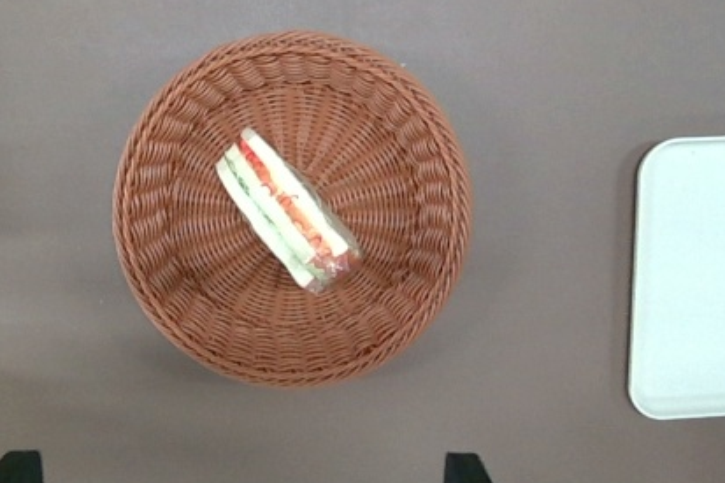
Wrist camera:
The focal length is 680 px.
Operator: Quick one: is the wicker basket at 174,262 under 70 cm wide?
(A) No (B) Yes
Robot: (B) Yes
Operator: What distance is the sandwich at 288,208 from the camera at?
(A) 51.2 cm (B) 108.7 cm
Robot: (A) 51.2 cm
